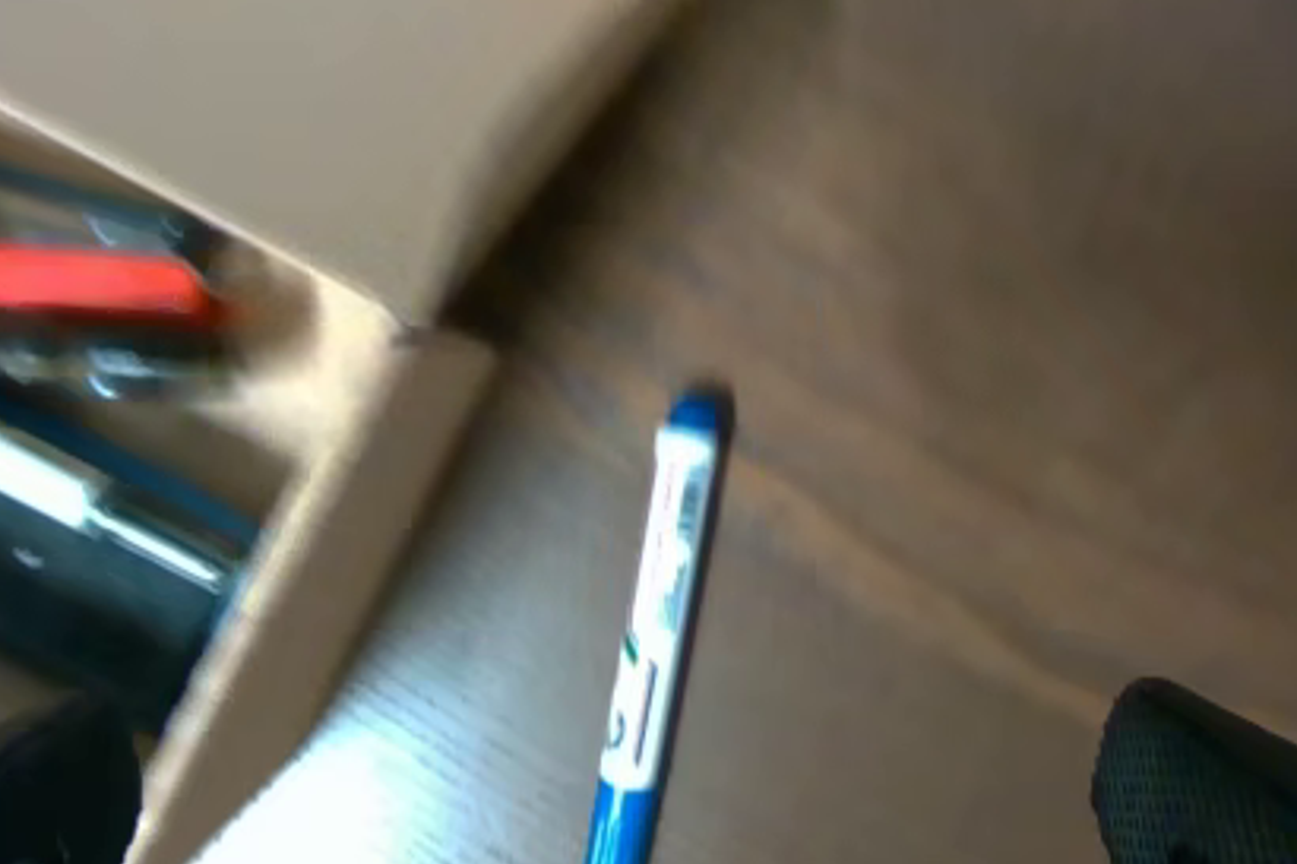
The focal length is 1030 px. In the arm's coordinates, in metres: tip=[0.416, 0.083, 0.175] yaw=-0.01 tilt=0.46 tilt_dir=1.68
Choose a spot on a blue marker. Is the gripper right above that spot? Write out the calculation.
Blue marker: at (700, 416)
Spot straight below the gripper: (647, 535)
Offset right in the picture ≈ 0.015 m
Offset up in the picture ≈ 0.033 m
Picture right, in the arm's axes = (cos(yaw), sin(yaw)) = (cos(-0.01), sin(-0.01)) = (1.000, -0.010)
Picture up, in the arm's axes = (-sin(yaw), cos(yaw)) = (0.010, 1.000)
Move = offset right × picture right + offset up × picture up = 0.015 × (1.000, -0.010) + 0.033 × (0.010, 1.000) = (0.015, 0.033) m
Goal = tip + move = (0.416, 0.083) + (0.015, 0.033) = (0.431, 0.116) m
Length of the move = √(0.015² + 0.033²) = 0.036 m
Lined up (within 0.02 m)? 0.036 ≥ 0.02, so no
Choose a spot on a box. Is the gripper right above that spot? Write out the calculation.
Box: at (216, 4)
Spot straight below the gripper: (647, 535)
Offset right in the picture ≈ -0.092 m
Offset up in the picture ≈ 0.121 m
Picture right, in the arm's axes = (cos(yaw), sin(yaw)) = (cos(-0.01), sin(-0.01)) = (1.000, -0.010)
Picture up, in the arm's axes = (-sin(yaw), cos(yaw)) = (0.010, 1.000)
Move = offset right × picture right + offset up × picture up = -0.092 × (1.000, -0.010) + 0.121 × (0.010, 1.000) = (-0.091, 0.122) m
Goal = tip + move = (0.416, 0.083) + (-0.091, 0.122) = (0.325, 0.205) m
Length of the move = √((-0.091)² + 0.122²) = 0.152 m
Lined up (within 0.02 m)? 0.152 ≥ 0.02, so no
